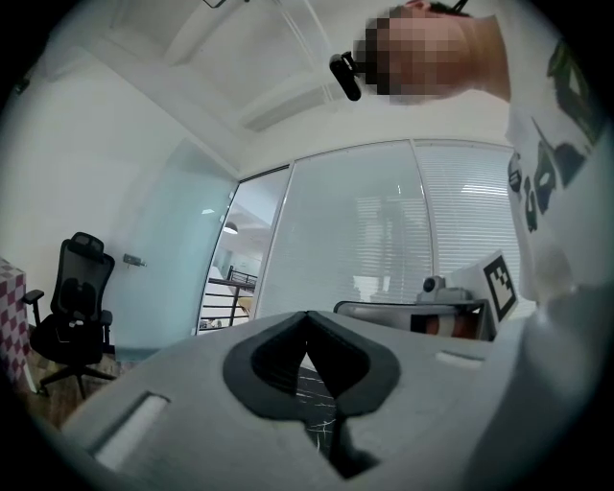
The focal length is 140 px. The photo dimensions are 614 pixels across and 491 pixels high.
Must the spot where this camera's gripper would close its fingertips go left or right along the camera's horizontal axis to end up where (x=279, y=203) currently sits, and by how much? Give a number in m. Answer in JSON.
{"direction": "left", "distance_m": 0.263}

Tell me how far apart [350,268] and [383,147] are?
1.05 meters

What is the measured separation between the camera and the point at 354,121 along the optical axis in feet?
4.11

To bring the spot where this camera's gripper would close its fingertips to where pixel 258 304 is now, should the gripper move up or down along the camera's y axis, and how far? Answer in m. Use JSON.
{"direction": "down", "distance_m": 0.409}

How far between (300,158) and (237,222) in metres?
1.64

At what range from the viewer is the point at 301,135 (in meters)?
1.56

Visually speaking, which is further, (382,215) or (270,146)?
(270,146)

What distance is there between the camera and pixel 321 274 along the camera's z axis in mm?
909

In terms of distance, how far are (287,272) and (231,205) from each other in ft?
4.66

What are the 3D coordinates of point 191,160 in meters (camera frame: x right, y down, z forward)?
(-1.324, -0.955, 1.254)

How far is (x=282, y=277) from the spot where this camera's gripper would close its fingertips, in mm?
954

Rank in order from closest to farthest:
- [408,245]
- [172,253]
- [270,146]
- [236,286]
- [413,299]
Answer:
[413,299], [408,245], [172,253], [270,146], [236,286]

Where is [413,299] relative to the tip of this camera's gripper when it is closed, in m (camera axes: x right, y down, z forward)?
(0.551, 0.242, 0.531)

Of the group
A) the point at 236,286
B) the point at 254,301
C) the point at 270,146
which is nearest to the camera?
the point at 254,301

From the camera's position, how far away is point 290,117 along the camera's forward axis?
75.86 inches

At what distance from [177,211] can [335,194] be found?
1.59 metres

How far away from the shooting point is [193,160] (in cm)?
127.5

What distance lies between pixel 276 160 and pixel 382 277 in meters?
1.64

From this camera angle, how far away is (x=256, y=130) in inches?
85.61

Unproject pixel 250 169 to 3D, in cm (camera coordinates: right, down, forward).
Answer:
(-78.3, -103.9, 180.2)

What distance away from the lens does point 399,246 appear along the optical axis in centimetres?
75.6

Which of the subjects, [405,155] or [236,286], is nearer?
[405,155]

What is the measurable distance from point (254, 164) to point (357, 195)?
1.56m

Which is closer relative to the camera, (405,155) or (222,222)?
(405,155)

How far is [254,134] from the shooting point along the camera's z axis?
2.18 metres

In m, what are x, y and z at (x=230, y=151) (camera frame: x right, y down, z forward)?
(-1.151, -1.401, 1.807)

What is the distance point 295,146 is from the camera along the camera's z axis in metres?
1.52
